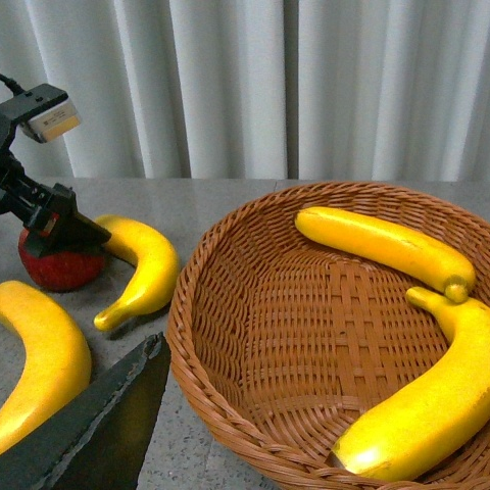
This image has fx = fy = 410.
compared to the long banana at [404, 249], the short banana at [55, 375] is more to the left in this shot.
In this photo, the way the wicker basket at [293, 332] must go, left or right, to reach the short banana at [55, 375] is left.
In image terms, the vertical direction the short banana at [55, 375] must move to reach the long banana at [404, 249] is up.
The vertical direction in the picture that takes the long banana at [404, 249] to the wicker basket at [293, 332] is down.
